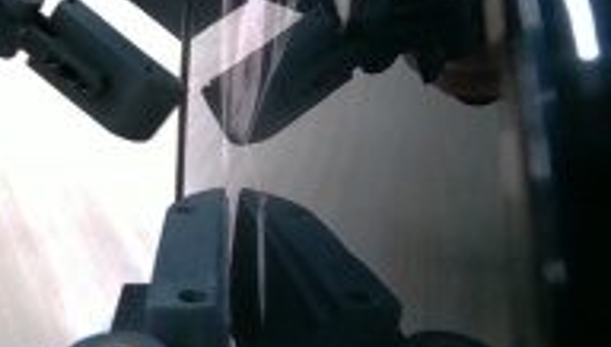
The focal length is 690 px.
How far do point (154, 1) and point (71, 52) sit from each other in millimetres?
54

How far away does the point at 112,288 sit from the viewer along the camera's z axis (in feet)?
0.927

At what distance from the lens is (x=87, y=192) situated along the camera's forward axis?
1.082ft

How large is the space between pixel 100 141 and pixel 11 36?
193mm

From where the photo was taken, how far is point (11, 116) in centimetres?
38.3

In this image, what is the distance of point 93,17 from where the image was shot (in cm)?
18.6

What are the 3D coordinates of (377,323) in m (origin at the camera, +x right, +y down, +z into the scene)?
(0.008, 0.017, 0.077)

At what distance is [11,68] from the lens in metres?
0.423

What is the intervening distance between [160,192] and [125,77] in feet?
0.485

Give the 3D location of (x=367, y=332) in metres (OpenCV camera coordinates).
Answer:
(0.007, 0.018, 0.077)

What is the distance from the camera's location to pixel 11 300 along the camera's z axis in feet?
0.908

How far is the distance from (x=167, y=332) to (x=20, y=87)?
0.374 meters

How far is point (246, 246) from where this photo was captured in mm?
102

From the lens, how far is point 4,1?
166 millimetres

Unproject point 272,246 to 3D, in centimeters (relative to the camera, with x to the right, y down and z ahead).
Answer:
(-0.5, 1.0, 9.2)

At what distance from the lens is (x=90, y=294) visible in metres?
0.280
